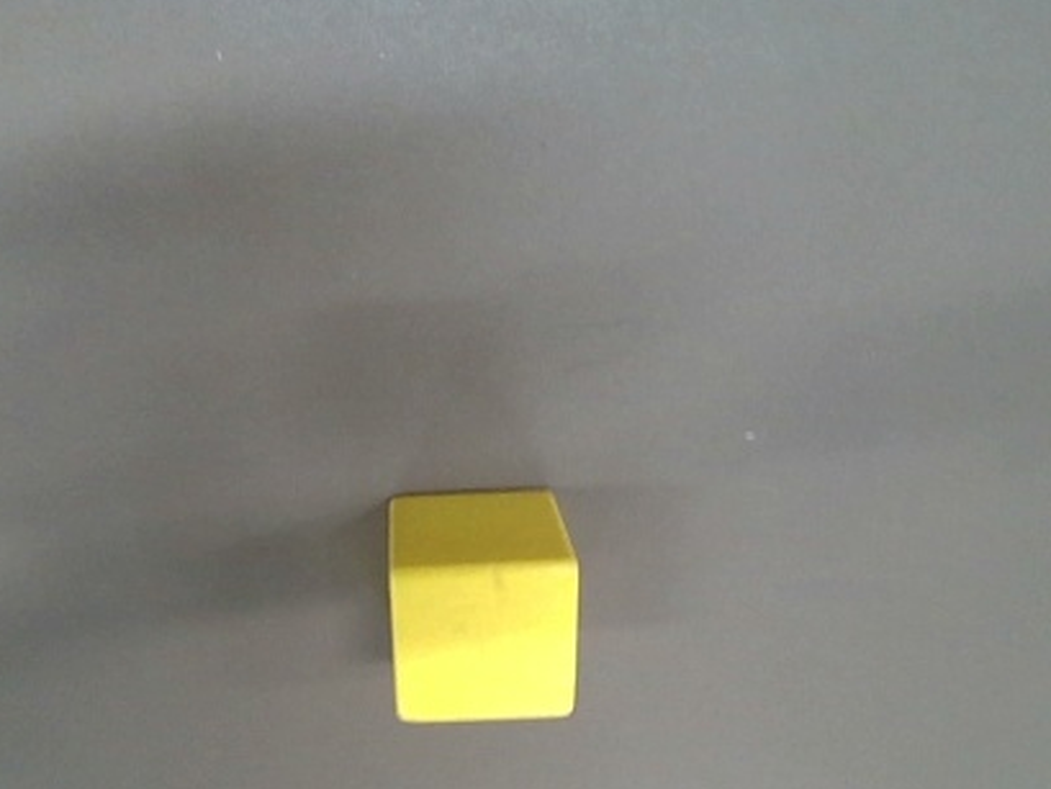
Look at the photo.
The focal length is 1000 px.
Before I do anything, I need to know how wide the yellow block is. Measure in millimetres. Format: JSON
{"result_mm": 49}
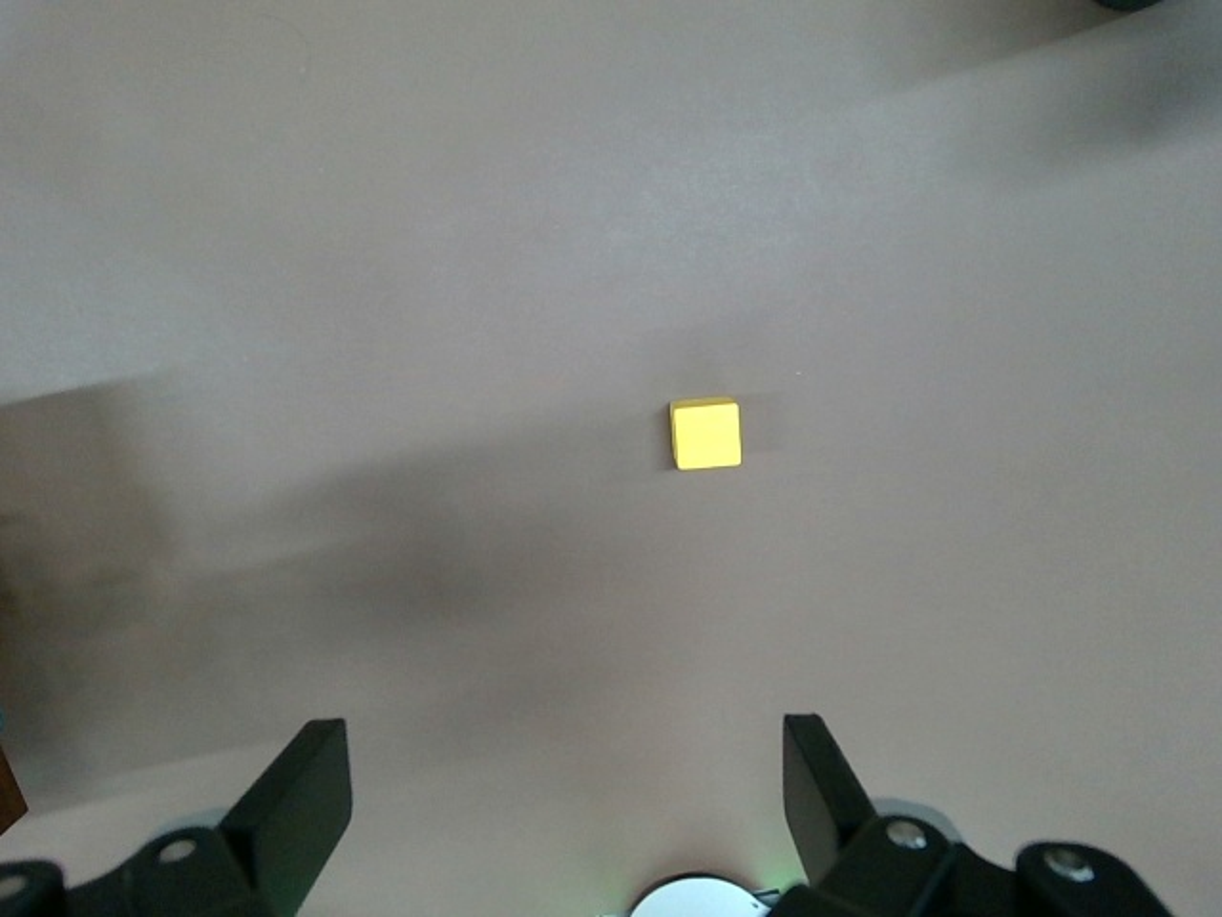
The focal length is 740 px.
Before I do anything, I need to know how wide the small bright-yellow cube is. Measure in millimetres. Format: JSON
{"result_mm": 52}
